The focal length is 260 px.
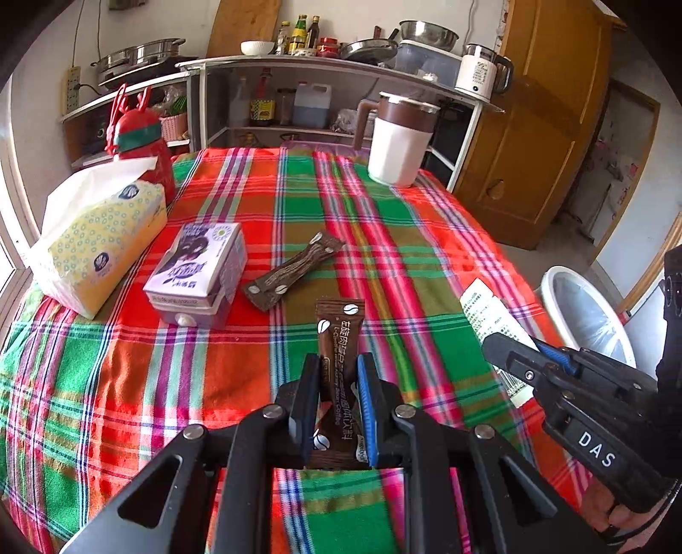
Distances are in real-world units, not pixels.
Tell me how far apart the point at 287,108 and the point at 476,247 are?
1.079 metres

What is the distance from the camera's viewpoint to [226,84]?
2.629ft

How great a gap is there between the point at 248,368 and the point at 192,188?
26.2 centimetres

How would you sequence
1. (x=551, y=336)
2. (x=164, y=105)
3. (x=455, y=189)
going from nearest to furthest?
(x=551, y=336) < (x=164, y=105) < (x=455, y=189)

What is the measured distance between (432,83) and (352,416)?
1027mm

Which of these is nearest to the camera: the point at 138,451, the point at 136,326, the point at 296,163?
the point at 138,451

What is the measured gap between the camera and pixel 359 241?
0.249 meters

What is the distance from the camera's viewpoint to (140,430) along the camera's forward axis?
0.106 meters

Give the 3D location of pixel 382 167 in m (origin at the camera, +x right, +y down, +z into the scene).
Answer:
(0.065, -0.181, 0.345)

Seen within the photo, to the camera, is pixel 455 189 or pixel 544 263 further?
pixel 544 263

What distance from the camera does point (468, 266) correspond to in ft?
0.831

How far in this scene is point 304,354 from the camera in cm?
16.3

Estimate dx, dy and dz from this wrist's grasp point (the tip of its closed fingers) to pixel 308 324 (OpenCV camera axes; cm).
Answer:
(-1.9, -1.3, 4.9)

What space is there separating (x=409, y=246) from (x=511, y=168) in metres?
1.249

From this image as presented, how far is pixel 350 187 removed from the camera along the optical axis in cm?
33.3

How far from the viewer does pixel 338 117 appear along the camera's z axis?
0.991 meters

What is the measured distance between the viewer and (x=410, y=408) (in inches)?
3.14

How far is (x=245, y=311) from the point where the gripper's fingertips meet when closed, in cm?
8.1

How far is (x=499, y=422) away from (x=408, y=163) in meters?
0.333

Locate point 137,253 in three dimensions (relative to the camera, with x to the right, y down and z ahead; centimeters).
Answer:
(-18.2, -3.6, 18.6)

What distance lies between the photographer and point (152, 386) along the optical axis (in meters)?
0.127

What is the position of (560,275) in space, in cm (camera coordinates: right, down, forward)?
(35.5, -2.9, 30.5)

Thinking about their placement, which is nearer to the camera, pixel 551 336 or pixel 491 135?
pixel 551 336

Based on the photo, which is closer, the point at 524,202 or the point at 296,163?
the point at 296,163

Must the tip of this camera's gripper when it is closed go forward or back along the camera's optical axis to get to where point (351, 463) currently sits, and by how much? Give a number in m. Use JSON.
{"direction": "back", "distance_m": 0.040}

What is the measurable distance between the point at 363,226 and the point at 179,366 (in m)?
0.215

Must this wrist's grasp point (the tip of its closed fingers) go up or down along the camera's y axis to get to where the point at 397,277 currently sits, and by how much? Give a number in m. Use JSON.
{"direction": "up", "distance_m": 0.048}
